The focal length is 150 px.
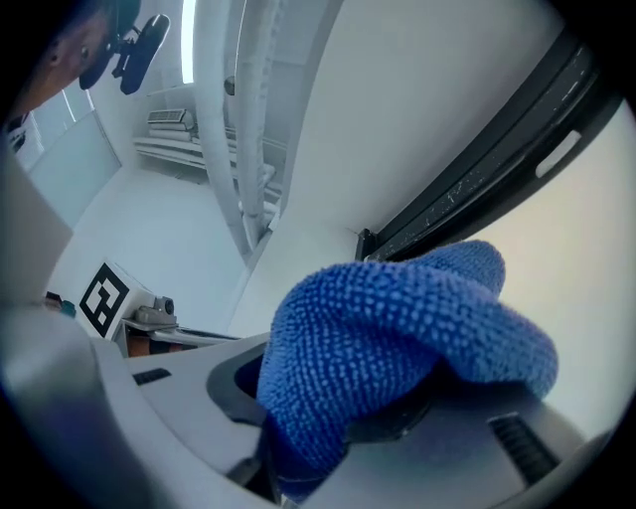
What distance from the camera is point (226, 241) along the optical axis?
1424mm

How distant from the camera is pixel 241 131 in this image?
0.417 metres

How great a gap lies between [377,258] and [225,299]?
1381 millimetres

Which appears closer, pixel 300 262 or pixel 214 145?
pixel 300 262

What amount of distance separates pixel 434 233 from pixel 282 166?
199.2 centimetres

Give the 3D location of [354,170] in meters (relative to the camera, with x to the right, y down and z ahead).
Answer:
(0.077, -0.189, 0.308)

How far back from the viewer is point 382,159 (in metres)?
0.267

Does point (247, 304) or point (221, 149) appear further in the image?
point (221, 149)

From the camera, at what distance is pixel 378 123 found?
20.9 cm

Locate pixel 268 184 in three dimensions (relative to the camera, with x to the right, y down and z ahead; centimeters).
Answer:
(-56.7, -78.1, 153.7)

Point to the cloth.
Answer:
(397, 328)

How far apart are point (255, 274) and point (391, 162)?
400 millimetres

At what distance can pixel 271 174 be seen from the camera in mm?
1410

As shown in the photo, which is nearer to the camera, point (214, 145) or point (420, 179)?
point (420, 179)

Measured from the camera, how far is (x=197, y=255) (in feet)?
4.165

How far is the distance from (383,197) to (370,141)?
14.2 cm

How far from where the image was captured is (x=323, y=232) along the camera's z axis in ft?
1.539

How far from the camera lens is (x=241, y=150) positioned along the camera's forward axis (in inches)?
19.14
